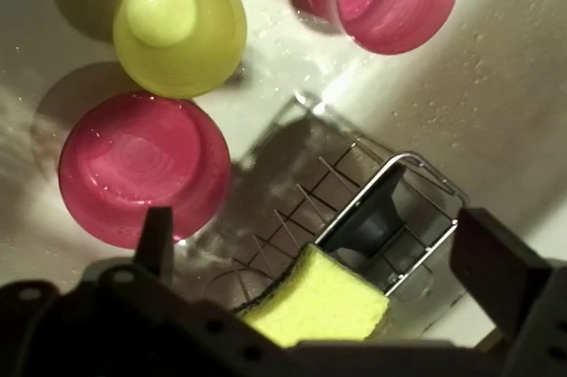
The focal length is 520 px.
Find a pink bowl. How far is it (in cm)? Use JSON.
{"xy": [146, 154], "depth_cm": 40.0}
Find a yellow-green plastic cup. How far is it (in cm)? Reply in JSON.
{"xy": [181, 13], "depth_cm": 36.2}
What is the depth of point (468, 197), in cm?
31.7
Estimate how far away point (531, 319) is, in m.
0.094
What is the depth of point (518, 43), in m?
0.349
